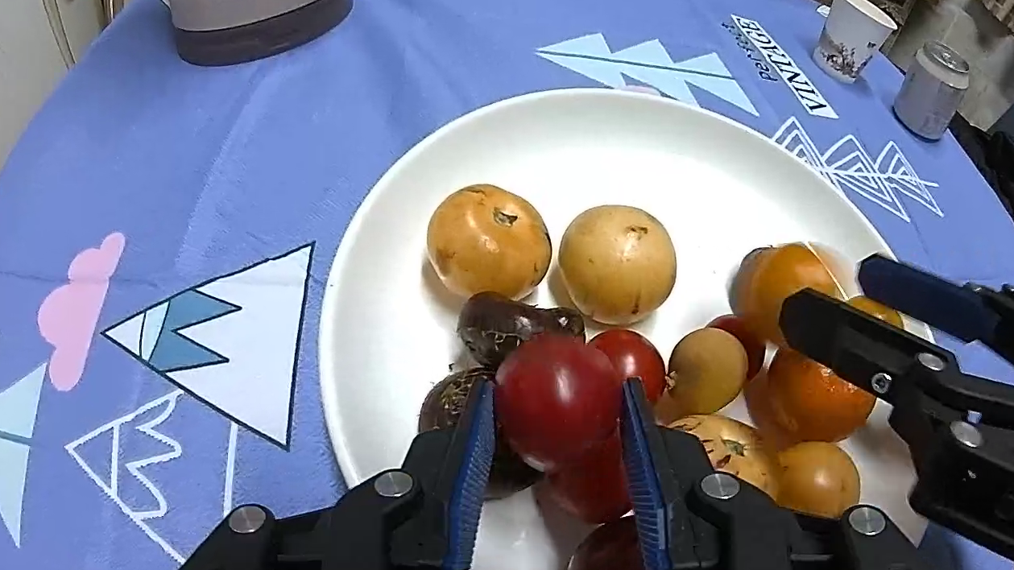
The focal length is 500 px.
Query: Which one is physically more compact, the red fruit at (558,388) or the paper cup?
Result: the red fruit
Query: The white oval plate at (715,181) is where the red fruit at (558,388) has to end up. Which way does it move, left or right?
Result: right
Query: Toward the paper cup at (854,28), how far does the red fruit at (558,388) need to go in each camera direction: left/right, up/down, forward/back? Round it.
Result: right: 28 cm, up: 26 cm and forward: 26 cm
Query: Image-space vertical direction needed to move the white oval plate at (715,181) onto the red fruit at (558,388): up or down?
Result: down
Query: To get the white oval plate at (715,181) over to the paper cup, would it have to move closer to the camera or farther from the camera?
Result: farther
